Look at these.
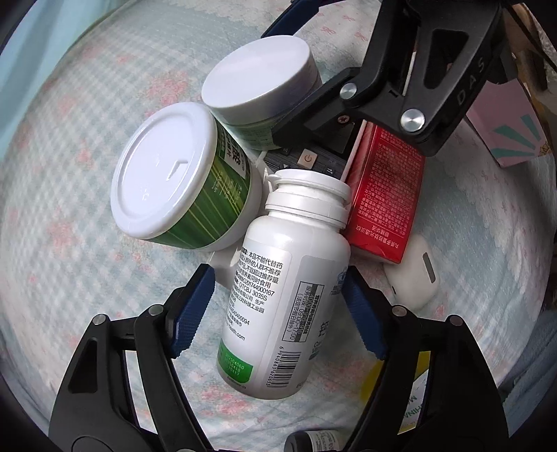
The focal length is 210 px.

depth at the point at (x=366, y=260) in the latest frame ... 11.5 cm
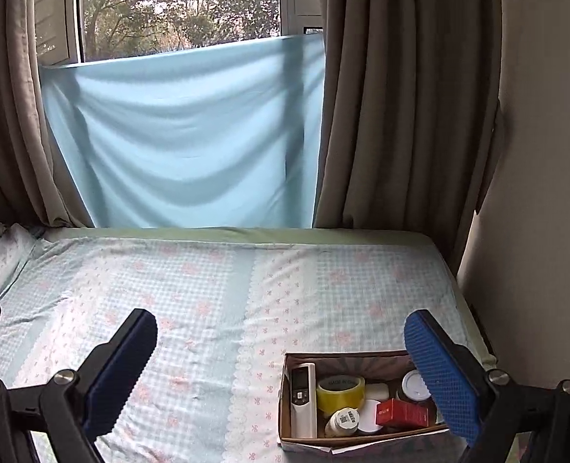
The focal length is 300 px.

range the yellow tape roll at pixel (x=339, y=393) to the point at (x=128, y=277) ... 69.1 cm
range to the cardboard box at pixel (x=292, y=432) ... 45.5 cm
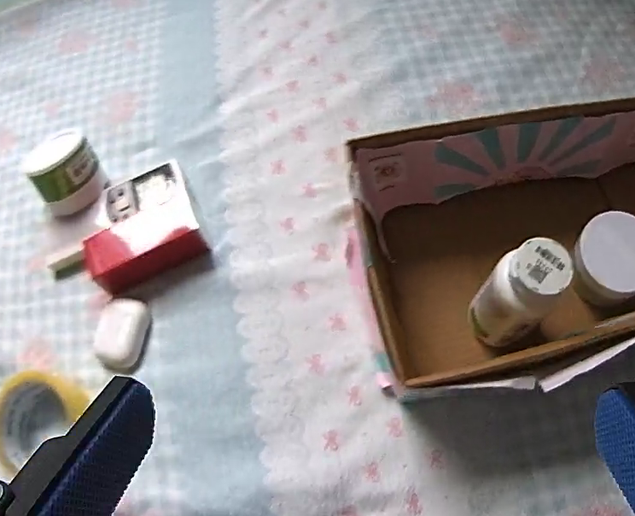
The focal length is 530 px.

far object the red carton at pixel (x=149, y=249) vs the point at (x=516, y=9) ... The point at (x=516, y=9)
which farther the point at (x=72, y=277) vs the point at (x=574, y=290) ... The point at (x=72, y=277)
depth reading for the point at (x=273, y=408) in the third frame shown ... 39.4 cm
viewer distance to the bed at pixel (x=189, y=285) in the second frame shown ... 80.5 cm
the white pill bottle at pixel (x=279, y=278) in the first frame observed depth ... 7.0 cm
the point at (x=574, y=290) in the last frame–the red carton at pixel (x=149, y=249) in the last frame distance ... 35.1 cm
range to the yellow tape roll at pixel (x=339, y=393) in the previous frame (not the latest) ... 46.6 cm
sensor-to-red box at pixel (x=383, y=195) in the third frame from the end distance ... 9.3 cm
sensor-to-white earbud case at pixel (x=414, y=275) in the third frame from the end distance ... 10.8 cm
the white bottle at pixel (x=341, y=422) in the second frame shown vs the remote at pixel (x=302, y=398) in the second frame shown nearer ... The white bottle
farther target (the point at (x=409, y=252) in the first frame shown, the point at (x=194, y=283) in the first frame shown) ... The point at (x=409, y=252) in the first frame shown
